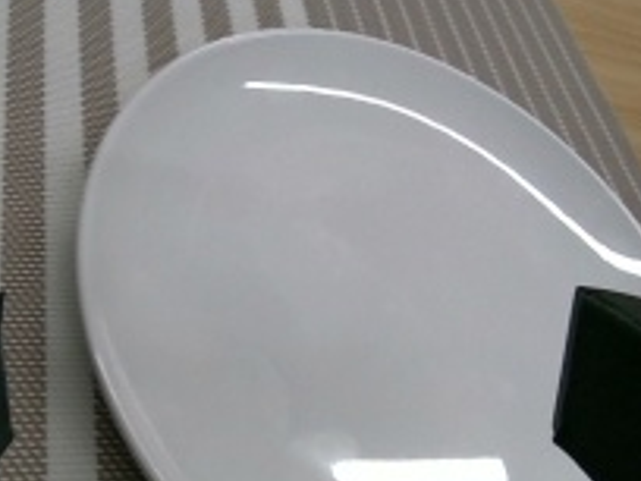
The distance between the lens and the white plate at pixel x=344, y=319 is 8.0 inches.
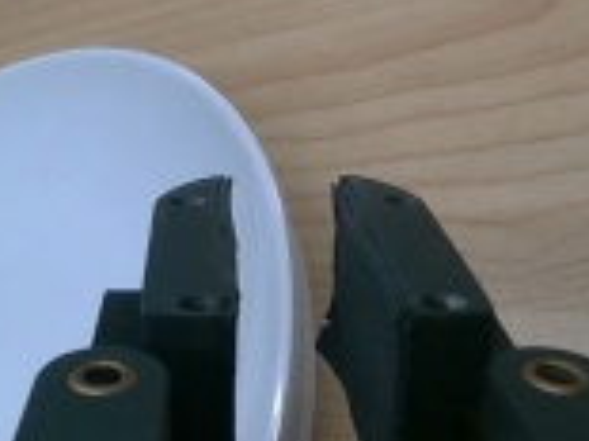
The distance between the lens and the spot at x=313, y=416 is 5.9 inches.
